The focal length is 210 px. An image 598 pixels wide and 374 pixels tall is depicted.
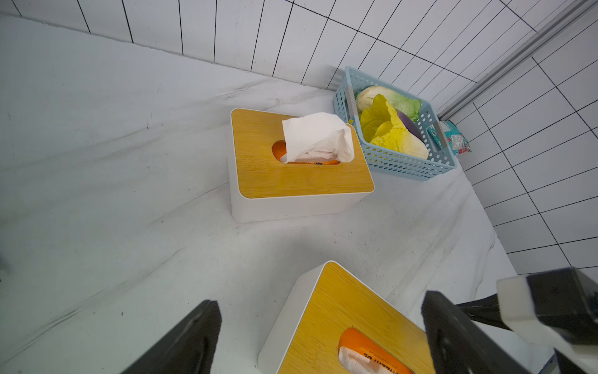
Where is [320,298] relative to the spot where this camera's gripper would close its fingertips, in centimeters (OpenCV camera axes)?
(1.2, 6.3, 13.5)

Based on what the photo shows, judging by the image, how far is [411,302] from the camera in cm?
39.5

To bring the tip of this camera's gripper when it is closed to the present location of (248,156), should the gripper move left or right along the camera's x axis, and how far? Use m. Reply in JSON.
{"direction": "left", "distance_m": 0.076}

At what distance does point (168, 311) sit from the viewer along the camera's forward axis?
0.797 ft

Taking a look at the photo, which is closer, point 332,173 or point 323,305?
point 323,305

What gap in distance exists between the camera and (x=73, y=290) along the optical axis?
0.218m

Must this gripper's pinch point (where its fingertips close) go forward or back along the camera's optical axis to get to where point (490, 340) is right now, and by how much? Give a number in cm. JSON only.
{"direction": "back", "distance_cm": 2.9}

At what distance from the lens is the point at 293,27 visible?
43.0 cm

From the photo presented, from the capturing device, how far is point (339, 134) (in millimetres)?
277

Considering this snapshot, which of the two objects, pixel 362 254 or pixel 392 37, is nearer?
pixel 362 254

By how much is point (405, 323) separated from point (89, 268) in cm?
37.0

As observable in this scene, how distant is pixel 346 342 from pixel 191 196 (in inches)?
10.43

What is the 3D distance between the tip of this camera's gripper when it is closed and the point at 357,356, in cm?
17.7

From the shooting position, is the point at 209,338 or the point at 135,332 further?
the point at 135,332

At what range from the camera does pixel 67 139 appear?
268mm

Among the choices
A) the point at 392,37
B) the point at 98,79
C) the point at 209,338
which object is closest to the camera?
the point at 209,338

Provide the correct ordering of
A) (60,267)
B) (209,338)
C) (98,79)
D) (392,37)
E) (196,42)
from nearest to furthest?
(209,338) → (60,267) → (98,79) → (196,42) → (392,37)

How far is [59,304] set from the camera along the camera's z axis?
0.210 meters

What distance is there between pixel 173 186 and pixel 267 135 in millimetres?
152

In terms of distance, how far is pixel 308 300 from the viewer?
223 mm

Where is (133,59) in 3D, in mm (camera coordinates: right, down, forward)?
(-298, -203, 355)

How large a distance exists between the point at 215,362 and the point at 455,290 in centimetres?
47.6

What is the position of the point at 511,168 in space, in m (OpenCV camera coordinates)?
(0.616, -0.057, 0.642)

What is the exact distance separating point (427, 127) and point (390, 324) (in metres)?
0.502

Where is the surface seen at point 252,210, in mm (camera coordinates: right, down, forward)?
(-76, 29, 280)

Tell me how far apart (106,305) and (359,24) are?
60.4 centimetres

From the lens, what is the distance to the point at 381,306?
0.850 feet
